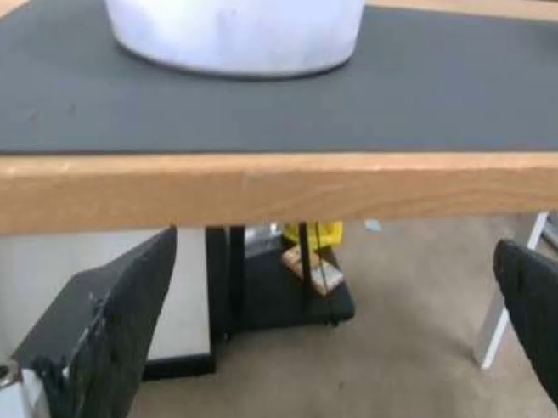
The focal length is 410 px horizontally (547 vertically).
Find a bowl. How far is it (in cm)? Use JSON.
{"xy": [234, 4], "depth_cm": 26.6}
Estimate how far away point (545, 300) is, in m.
0.104
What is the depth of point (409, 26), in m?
0.503
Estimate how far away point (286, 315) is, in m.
1.224
